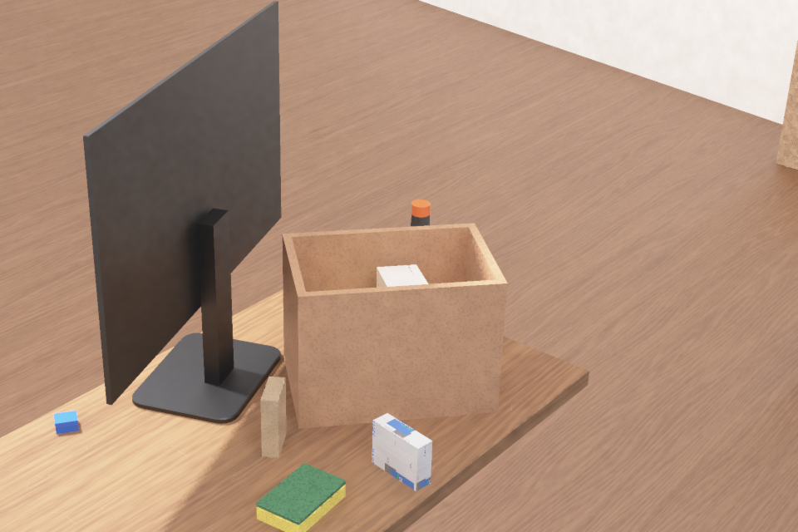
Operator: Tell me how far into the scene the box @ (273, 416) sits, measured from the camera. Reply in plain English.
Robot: The estimated depth of the box @ (273, 416) from the camera is 1.81 metres.
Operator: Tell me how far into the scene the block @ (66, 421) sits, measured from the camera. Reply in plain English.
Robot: The estimated depth of the block @ (66, 421) from the camera is 1.88 metres.
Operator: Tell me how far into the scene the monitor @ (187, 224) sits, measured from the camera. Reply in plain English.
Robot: The estimated depth of the monitor @ (187, 224) from the camera is 1.84 metres.
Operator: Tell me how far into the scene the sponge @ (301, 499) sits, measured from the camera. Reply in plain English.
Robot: The estimated depth of the sponge @ (301, 499) from the camera is 1.72 metres.
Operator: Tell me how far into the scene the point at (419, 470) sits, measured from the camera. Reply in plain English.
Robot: The estimated depth of the point at (419, 470) from the camera is 1.77 metres.
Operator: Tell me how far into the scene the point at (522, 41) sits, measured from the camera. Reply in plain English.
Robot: The estimated depth of the point at (522, 41) from the camera is 5.94 metres.
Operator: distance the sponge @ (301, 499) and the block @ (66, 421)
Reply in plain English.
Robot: The distance of the sponge @ (301, 499) from the block @ (66, 421) is about 0.39 metres.
